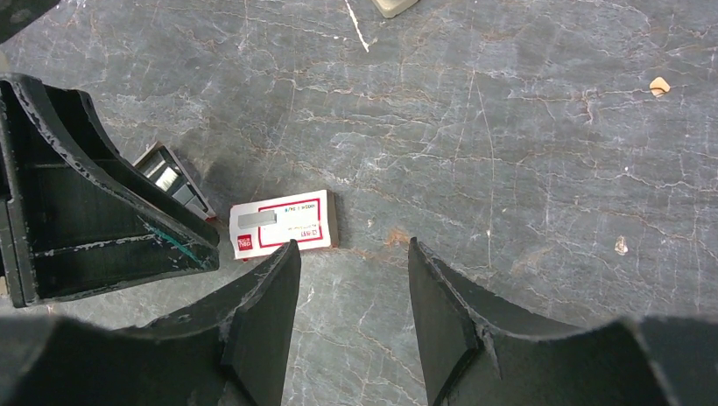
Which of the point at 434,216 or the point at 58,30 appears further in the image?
the point at 58,30

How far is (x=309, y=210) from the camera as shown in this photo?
0.236 meters

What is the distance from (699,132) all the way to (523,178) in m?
0.097

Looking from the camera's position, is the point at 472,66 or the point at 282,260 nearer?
the point at 282,260

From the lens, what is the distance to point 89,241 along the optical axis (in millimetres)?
179

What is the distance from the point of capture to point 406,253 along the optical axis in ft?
0.775

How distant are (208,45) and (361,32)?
0.410 ft

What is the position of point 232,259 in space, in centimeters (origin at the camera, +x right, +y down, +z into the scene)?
(-8.8, 3.9, 26.2)

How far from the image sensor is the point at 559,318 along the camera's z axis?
211mm

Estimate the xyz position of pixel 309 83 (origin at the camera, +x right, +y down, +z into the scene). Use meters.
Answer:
(-0.036, -0.086, 0.274)

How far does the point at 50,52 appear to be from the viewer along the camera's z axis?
13.43 inches

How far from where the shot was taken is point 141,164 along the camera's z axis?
10.81 inches

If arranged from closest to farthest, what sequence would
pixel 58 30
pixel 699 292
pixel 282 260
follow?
pixel 282 260, pixel 699 292, pixel 58 30

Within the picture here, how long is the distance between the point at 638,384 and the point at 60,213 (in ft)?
0.703

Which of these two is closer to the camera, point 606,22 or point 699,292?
point 699,292

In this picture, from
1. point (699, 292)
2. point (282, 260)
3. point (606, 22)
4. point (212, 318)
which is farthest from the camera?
point (606, 22)

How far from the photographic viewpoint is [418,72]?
257mm

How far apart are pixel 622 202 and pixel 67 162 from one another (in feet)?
0.926

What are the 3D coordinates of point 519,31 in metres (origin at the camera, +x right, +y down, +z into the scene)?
(0.104, -0.112, 0.246)

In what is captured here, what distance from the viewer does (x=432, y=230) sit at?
236 mm

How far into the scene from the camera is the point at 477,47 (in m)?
0.250

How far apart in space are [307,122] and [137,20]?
193mm

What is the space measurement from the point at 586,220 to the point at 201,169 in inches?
10.19
